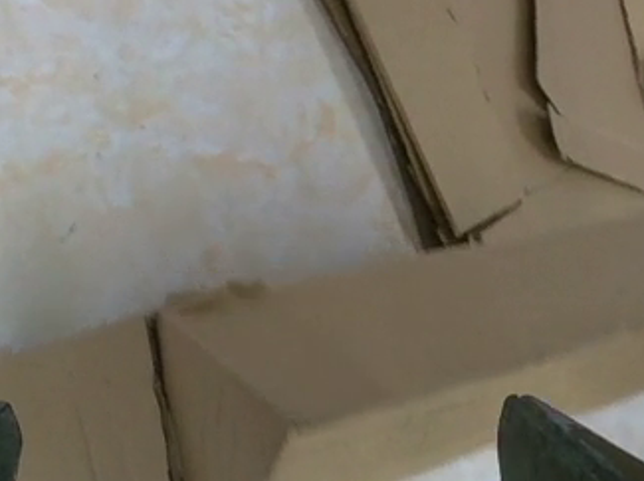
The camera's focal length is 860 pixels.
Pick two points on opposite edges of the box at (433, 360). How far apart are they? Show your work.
Actual size: about 6.1 cm
Endpoints: (403, 259), (462, 452)
Apparent size = sqrt((462 - 403)^2 + (452 - 259)^2) = 202 px
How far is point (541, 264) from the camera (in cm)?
27.1
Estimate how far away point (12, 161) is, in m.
0.382
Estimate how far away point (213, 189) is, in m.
0.434
